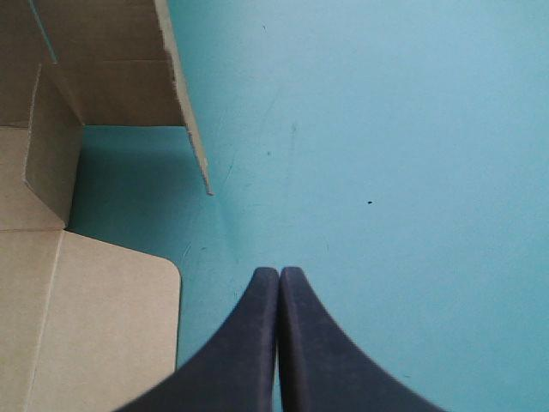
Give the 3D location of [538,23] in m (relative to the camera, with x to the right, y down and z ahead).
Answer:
(0.297, -0.183, 0.480)

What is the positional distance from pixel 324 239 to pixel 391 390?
283 millimetres

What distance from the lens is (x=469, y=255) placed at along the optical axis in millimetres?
336

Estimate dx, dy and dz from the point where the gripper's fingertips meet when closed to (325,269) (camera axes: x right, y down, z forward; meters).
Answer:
(0.040, 0.033, 0.212)

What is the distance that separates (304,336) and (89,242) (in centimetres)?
30.2

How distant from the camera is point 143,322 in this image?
31.1 centimetres

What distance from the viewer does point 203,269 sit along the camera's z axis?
0.336m

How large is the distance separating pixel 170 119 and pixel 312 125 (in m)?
0.134

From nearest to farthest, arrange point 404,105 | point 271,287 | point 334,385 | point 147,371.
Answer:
point 334,385 < point 271,287 < point 147,371 < point 404,105

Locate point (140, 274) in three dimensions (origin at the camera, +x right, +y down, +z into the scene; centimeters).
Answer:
(-10.3, 6.8, 33.0)

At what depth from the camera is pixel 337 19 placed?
1.591 feet

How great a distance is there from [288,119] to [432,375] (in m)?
0.249

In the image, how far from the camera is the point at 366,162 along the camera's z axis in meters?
0.387

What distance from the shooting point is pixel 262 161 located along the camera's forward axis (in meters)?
0.390

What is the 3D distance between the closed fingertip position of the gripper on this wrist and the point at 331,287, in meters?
0.213

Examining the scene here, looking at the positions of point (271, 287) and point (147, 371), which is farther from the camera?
point (147, 371)

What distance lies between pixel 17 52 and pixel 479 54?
16.99 inches

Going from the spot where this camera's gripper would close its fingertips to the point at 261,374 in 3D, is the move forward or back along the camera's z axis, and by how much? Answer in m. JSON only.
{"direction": "back", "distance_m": 0.053}

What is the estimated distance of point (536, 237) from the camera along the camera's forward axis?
0.342 metres

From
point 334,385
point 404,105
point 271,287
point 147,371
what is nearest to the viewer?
point 334,385

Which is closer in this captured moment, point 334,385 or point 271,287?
point 334,385

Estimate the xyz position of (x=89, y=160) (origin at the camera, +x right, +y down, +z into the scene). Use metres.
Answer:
(-0.167, -0.024, 0.388)

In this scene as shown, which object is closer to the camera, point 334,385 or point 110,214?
point 334,385

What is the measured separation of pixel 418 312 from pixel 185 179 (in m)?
0.219

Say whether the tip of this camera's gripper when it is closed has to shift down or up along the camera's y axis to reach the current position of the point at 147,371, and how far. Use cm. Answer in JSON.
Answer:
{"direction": "down", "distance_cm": 9.6}

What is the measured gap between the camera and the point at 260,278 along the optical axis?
109 mm

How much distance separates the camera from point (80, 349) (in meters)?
0.302
